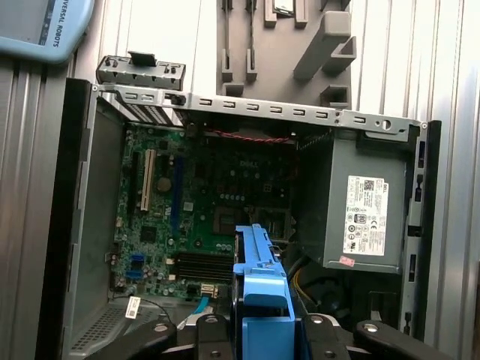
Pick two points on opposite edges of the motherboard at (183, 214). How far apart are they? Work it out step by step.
Actual span ≈ 24.4 cm
Edge pixels: (118, 207), (291, 226)
Span in the image = √((291 - 118)² + (226 - 207)²) = 174 px
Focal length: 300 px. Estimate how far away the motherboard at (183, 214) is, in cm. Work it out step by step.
Depth = focal length × actual span / span in the image = 300 × 24.4 / 174 = 42.1 cm
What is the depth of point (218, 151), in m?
0.428
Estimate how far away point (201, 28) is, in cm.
45.3
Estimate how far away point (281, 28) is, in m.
0.451
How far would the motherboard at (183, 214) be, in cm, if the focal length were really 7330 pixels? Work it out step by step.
Depth = focal length × actual span / span in the image = 7330 × 24.4 / 174 = 1027.9 cm
